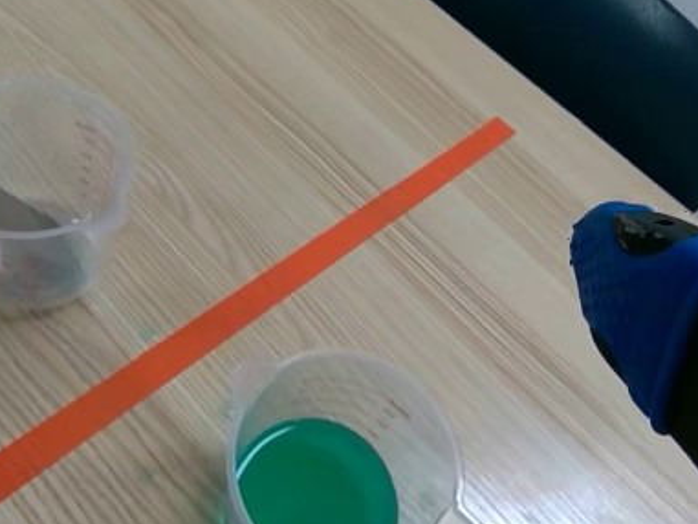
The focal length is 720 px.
- pixel [654, 358] z-depth (cm): 10
- pixel [389, 65] z-depth (cm): 55
- pixel [599, 365] z-depth (cm): 45
- pixel [61, 37] z-depth (cm): 48
- pixel [180, 105] z-depth (cm): 47
